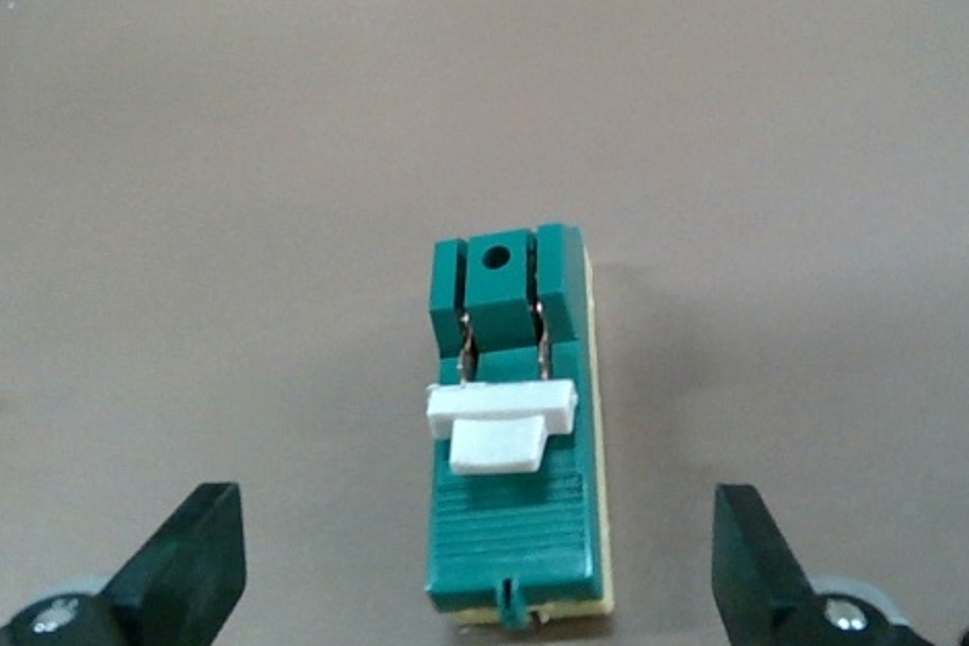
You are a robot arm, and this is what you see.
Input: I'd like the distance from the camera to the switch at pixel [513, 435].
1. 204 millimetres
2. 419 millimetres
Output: 1
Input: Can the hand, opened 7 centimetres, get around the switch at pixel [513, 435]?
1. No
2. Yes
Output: 2
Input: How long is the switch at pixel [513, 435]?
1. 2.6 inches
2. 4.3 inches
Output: 2
